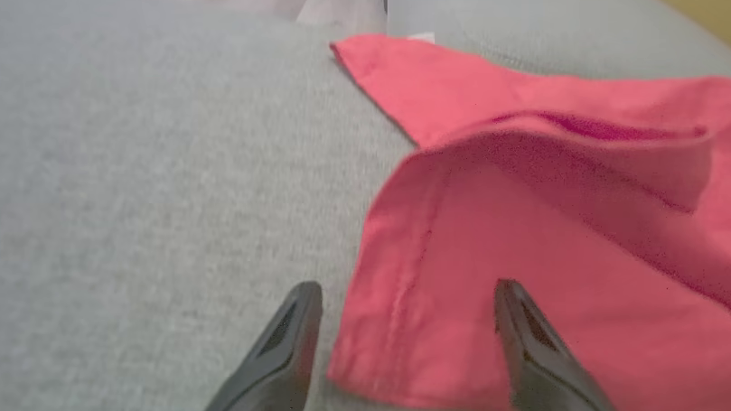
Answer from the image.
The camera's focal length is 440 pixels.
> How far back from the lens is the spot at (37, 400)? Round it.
About 0.09 meters.
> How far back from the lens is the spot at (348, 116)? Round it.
About 0.20 meters.
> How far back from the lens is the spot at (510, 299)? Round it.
About 0.10 meters.
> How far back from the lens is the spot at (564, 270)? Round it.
About 0.13 meters.
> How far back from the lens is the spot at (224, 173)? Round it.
About 0.15 meters.
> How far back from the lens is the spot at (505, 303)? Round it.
About 0.10 meters.
